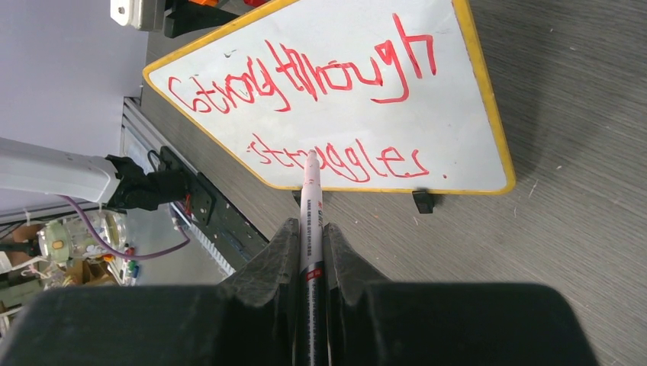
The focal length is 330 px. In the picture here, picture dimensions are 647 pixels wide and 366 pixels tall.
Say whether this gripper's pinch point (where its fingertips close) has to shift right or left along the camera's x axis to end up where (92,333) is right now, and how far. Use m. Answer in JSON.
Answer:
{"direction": "left", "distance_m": 0.019}

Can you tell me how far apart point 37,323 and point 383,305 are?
35 millimetres

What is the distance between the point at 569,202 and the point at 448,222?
102 mm

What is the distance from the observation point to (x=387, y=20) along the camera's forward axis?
0.580 feet

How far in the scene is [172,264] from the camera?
76.0 centimetres

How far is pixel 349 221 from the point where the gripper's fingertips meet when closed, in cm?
26.7

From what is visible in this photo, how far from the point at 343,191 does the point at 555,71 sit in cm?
23.9

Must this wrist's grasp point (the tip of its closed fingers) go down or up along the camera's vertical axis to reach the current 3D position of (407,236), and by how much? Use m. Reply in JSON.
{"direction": "down", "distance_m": 0.037}

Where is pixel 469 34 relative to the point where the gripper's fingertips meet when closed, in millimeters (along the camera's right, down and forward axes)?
(79, -96, 17)

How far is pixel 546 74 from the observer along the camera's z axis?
0.261m

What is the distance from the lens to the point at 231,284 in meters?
0.077

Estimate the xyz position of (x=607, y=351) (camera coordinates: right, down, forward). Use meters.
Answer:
(0.233, 0.133, 0.264)

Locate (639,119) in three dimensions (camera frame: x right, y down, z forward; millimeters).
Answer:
(227, -48, 231)

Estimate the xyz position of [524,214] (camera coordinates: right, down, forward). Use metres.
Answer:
(0.180, 0.024, 0.287)

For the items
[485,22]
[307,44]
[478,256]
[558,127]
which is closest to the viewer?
[307,44]

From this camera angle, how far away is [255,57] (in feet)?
0.787

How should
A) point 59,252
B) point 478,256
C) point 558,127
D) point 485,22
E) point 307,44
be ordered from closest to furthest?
1. point 307,44
2. point 558,127
3. point 485,22
4. point 478,256
5. point 59,252

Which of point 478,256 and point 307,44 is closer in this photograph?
point 307,44

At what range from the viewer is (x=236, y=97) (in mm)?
294

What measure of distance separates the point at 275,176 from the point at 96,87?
581mm

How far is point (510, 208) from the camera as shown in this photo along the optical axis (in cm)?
29.4

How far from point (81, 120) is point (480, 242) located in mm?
841

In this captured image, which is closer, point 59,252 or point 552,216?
point 552,216

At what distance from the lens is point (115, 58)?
0.720 metres

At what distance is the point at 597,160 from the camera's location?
0.249m
